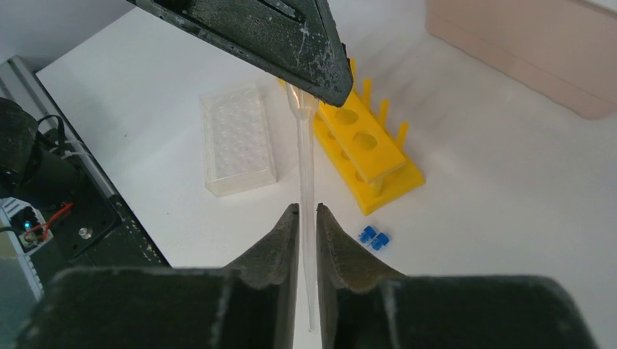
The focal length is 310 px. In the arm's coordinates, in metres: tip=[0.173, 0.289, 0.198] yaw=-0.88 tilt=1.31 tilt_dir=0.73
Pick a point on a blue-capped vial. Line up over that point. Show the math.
Blue-capped vial: at (367, 235)
Where the gripper would land: (334, 265)
Gap right in the picture ≈ 0.036 m
Gap up in the picture ≈ 0.028 m
Picture right, in the arm's axes = (cos(yaw), sin(yaw)) = (cos(-0.88), sin(-0.88)) = (0.637, -0.771)
Picture up, in the arm's axes = (-sin(yaw), cos(yaw)) = (0.771, 0.637)
Move = gap right · picture right + gap up · picture up = 0.036 · (0.637, -0.771) + 0.028 · (0.771, 0.637) = (0.045, -0.010) m
Target = tip + move = (0.173, 0.289) + (0.045, -0.010) = (0.218, 0.279) m
Distance to move = √(0.045² + (-0.010)²) = 0.046 m
Lined up to begin with (within 0.02 m)? 0.046 ≥ 0.02, so no
